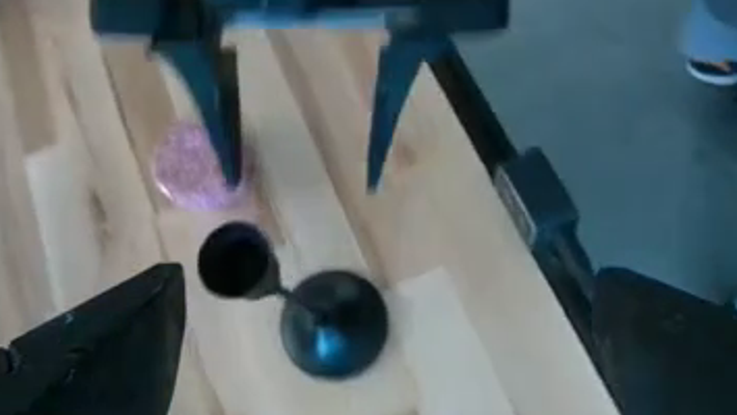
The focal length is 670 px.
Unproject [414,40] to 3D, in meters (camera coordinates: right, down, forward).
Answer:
(0.020, -0.075, 0.300)

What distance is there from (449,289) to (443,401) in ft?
0.223

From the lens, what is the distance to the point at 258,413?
0.424 metres

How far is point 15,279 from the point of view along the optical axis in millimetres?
490

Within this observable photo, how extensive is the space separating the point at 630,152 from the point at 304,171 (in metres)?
0.977

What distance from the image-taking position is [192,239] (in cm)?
47.2

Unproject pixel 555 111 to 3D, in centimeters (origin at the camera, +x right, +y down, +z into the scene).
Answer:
(36.5, -19.1, 134.1)

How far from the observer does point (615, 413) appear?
387 millimetres

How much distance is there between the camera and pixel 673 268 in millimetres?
1205

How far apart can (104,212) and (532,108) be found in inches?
40.33

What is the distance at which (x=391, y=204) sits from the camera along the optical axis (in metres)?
0.452

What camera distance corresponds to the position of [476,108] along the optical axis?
18.24 inches

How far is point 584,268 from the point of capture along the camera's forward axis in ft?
1.237

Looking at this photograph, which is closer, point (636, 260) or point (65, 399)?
point (65, 399)

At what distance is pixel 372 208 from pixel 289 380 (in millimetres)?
124

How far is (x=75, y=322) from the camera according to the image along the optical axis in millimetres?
82

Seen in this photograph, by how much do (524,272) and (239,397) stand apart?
196mm

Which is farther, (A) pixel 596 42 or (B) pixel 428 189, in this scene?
(A) pixel 596 42

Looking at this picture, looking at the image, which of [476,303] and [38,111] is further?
[38,111]

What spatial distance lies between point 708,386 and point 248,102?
0.450m

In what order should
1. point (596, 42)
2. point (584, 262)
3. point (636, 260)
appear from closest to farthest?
1. point (584, 262)
2. point (636, 260)
3. point (596, 42)

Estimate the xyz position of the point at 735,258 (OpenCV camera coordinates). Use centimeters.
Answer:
(63.1, 8.7, 119.0)

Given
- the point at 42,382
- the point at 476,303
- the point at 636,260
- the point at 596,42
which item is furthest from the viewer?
the point at 596,42
